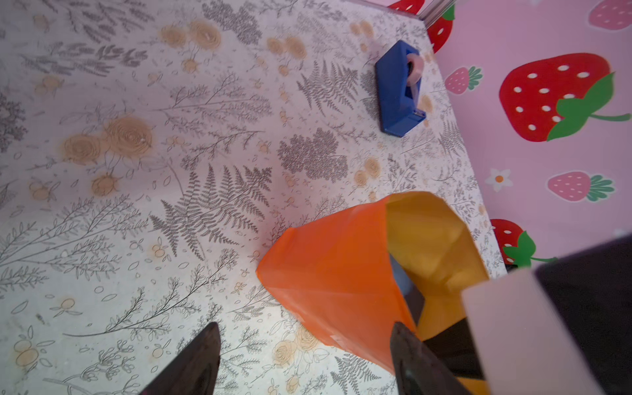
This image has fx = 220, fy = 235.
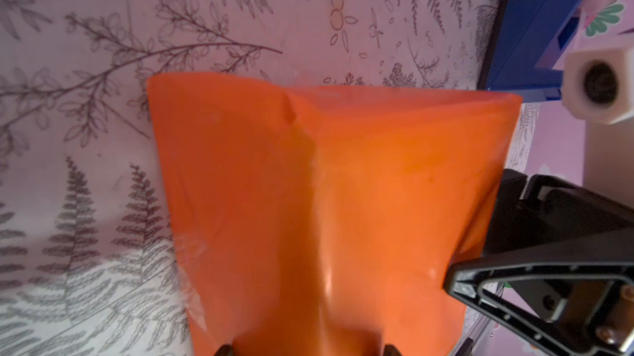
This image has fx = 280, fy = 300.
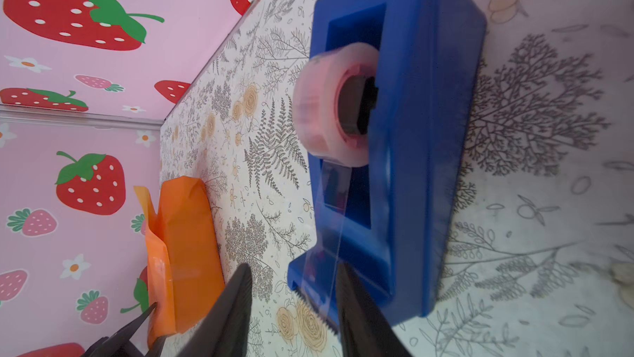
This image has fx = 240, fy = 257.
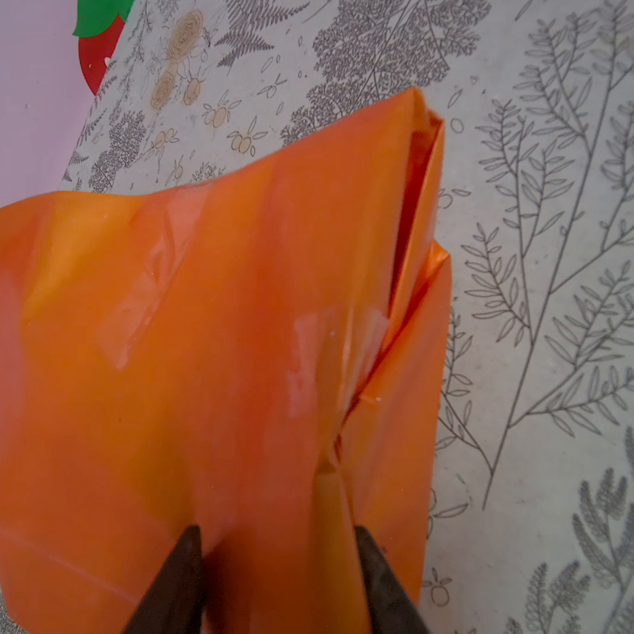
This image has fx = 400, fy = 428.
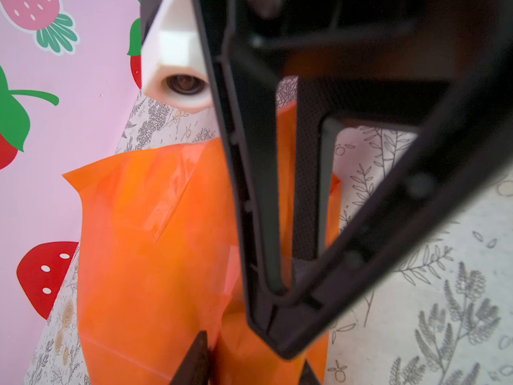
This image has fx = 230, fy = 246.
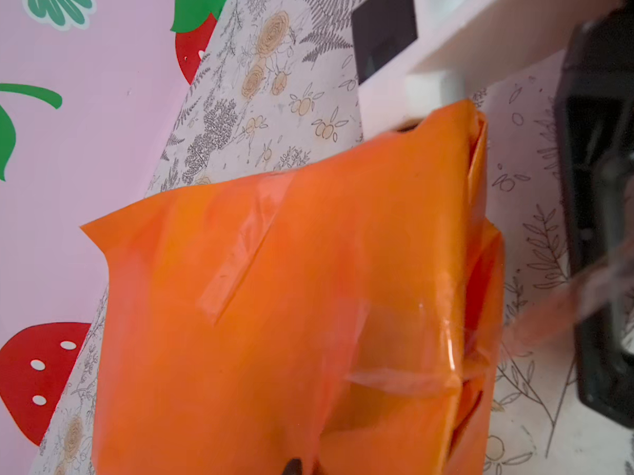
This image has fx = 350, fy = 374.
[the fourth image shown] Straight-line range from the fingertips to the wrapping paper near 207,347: 48 mm.
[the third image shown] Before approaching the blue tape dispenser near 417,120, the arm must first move 48 mm to the right and 54 mm up.
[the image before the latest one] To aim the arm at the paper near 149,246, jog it 53 mm to the left and 17 mm up.
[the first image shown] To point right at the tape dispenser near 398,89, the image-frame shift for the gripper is up.
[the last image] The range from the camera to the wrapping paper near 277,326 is 116 mm.
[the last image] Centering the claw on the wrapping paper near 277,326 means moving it 27 mm to the left and 20 mm up.
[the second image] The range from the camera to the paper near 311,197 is 61 mm.
